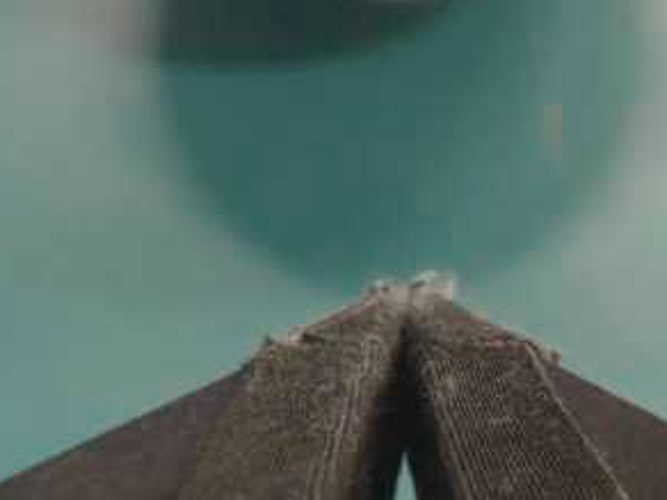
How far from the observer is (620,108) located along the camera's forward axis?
325 millimetres

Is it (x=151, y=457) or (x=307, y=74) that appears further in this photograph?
(x=307, y=74)

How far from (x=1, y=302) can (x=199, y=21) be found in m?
0.08

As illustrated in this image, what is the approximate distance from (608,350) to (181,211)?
0.10m

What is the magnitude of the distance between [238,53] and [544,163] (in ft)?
0.25

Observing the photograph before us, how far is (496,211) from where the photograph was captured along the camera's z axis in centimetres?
31.2

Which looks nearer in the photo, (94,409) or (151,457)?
(151,457)

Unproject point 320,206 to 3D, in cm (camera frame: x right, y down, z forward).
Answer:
(-0.3, -0.9, 31.5)

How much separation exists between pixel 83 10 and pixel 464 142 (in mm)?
98

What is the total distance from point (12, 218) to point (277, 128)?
2.40 inches

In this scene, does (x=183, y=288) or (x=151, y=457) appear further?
(x=183, y=288)

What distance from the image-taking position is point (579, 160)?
31.8 centimetres

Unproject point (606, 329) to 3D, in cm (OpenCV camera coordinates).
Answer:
(5.6, 1.6, 29.5)

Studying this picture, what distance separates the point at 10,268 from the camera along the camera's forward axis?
0.31 m

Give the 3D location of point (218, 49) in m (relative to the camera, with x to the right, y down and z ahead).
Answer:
(-0.027, -0.047, 0.340)

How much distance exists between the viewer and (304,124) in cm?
32.7

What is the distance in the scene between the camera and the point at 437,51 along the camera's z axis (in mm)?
336

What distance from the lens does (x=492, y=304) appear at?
0.30 meters

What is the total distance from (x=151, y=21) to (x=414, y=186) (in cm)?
7.8

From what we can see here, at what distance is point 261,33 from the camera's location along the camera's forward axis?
342 mm

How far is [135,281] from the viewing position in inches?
12.06
